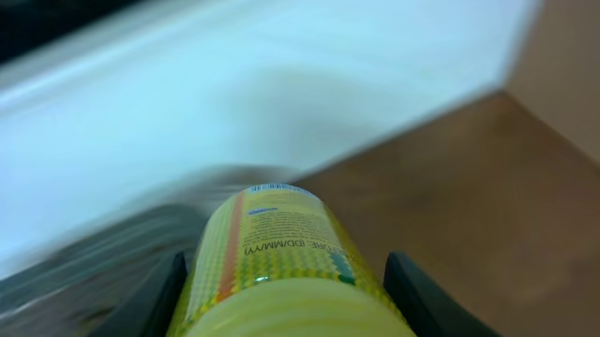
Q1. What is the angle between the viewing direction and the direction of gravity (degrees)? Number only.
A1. 35

